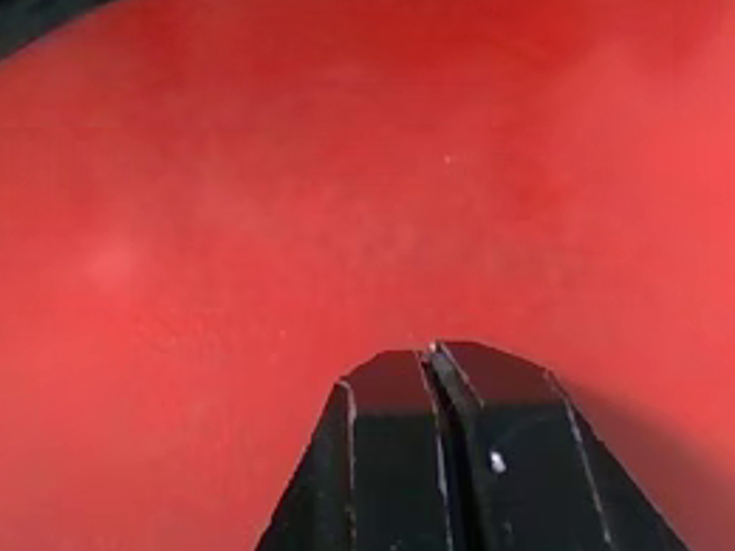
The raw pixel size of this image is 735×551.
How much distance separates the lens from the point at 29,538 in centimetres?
10.0

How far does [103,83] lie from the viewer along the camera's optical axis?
0.124 meters

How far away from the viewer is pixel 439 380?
0.091 meters

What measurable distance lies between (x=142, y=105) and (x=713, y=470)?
0.070 metres

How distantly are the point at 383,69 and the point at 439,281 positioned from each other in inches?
1.03

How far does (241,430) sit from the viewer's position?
0.349 ft

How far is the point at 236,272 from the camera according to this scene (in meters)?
0.113

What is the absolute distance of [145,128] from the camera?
121 millimetres

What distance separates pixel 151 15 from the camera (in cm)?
12.7

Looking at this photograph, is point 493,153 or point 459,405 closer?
point 459,405

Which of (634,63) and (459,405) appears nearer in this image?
(459,405)

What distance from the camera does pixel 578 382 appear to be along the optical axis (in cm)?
10.7

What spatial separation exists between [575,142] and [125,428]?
5.5 cm

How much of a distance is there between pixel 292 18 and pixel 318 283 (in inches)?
1.30

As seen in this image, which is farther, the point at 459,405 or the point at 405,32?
the point at 405,32

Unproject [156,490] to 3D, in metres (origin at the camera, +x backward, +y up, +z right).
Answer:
(-0.103, -0.020, -0.020)

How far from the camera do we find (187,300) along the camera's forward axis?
0.112m

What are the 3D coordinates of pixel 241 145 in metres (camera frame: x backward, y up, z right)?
(-0.120, 0.014, -0.014)

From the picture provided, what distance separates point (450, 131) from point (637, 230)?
2.2 cm

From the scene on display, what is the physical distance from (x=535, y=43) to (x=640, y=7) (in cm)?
1.3

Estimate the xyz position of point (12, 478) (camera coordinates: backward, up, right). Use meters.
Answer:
(-0.103, -0.019, -0.033)
